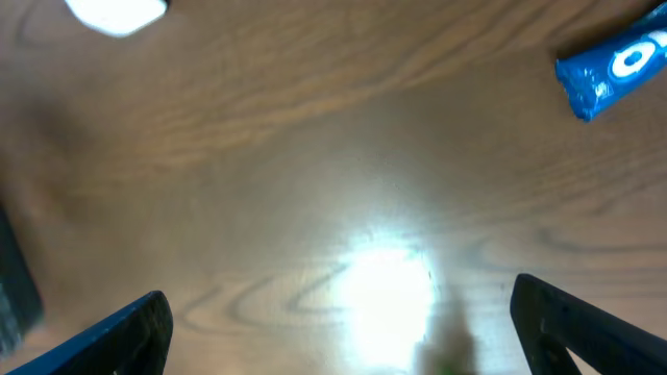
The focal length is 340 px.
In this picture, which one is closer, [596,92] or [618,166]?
[596,92]

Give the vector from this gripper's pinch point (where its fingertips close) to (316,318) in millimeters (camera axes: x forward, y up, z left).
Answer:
(354, -141, 19)

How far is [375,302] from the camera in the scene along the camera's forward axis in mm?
421

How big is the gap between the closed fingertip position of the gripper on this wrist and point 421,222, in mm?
308

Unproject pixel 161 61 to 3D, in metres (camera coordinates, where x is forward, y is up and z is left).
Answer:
(0.437, 0.162, 0.220)

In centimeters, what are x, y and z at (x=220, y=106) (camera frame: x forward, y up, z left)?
(42.6, 10.0, 13.9)

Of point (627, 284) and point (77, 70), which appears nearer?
point (627, 284)

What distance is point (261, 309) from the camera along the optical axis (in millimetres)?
471

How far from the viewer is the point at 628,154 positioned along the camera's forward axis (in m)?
0.318

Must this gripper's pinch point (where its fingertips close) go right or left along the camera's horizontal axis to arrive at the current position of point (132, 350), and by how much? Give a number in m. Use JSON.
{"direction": "left", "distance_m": 0.046}

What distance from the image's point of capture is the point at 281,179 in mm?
423

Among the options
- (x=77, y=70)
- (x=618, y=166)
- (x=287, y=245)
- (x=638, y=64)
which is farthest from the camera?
(x=77, y=70)

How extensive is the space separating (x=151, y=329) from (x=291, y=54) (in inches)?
14.06

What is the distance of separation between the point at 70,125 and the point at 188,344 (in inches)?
14.82

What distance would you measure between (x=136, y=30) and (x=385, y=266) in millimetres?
440

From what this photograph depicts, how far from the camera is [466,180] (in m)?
0.363

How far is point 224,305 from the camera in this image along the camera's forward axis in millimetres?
487

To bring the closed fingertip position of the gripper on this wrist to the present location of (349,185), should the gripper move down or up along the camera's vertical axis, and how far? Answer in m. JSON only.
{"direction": "up", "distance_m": 0.035}

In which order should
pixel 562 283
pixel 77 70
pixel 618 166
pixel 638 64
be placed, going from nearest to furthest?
pixel 638 64, pixel 618 166, pixel 562 283, pixel 77 70

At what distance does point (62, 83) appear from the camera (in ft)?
1.602

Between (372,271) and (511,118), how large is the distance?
0.752ft

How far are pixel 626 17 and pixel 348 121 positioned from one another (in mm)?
269

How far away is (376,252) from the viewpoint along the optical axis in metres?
0.407

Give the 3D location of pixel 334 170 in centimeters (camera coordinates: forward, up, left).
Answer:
(40.2, 1.9, -0.4)

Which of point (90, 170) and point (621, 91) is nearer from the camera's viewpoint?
point (621, 91)

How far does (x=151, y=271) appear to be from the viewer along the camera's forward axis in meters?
0.512

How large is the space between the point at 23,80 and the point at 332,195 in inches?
20.00
